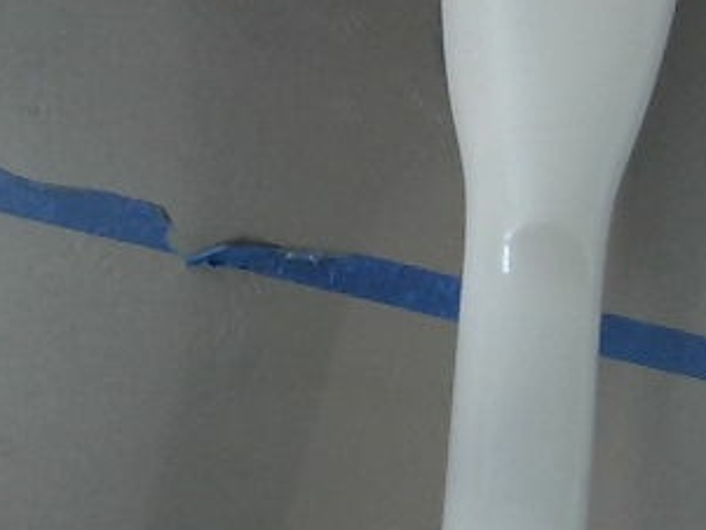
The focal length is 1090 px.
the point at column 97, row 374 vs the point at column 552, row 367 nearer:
The point at column 552, row 367.
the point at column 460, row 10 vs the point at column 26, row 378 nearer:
The point at column 460, row 10.
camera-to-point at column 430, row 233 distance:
9.1in.
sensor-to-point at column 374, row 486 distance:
9.8in.
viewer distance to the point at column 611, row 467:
9.6in.
